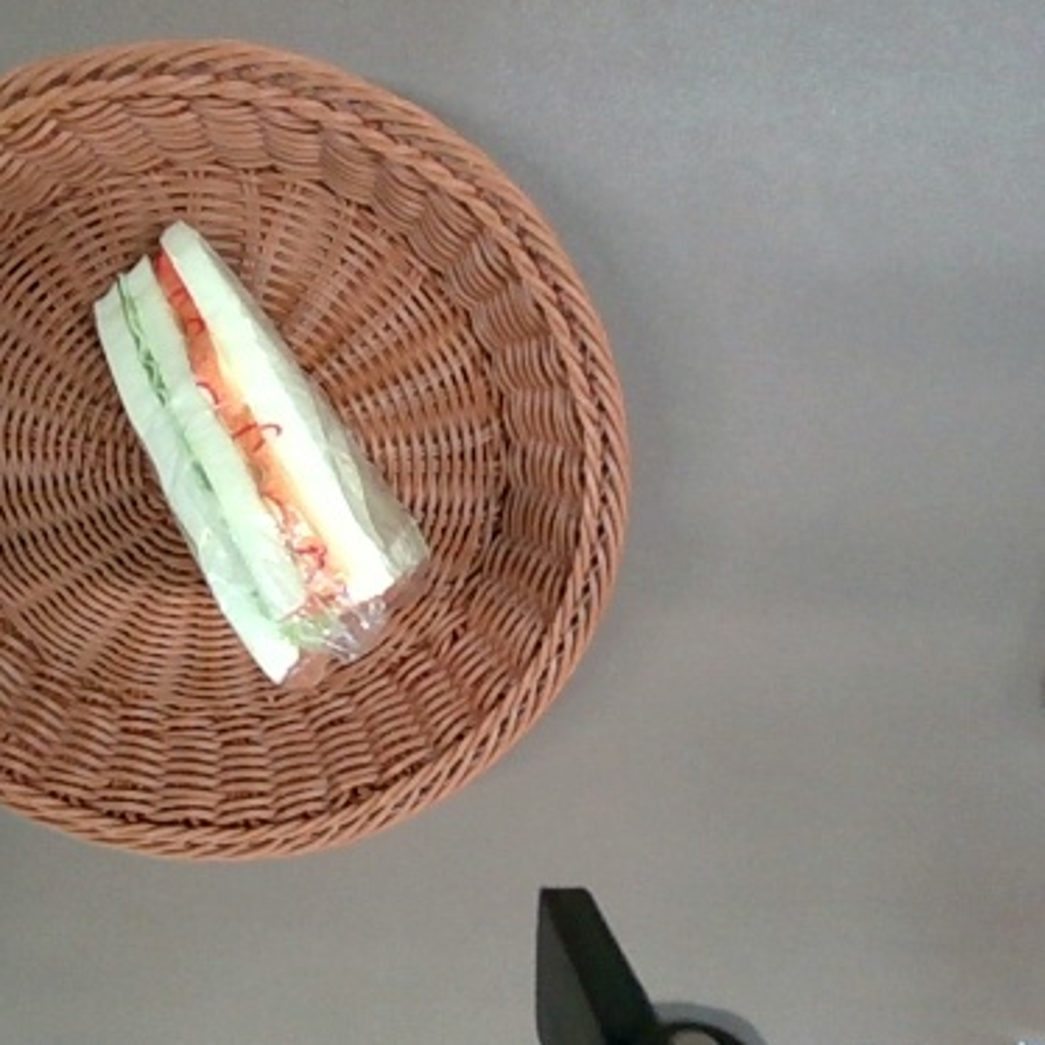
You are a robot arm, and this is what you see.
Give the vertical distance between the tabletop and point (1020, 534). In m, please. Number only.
0.000

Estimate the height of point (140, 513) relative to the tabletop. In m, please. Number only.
0.017

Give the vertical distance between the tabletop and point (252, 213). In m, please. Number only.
0.017

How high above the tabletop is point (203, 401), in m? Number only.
0.082

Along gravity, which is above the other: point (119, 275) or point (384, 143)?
point (384, 143)

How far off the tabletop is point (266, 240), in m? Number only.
0.018

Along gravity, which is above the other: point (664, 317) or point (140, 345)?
point (140, 345)

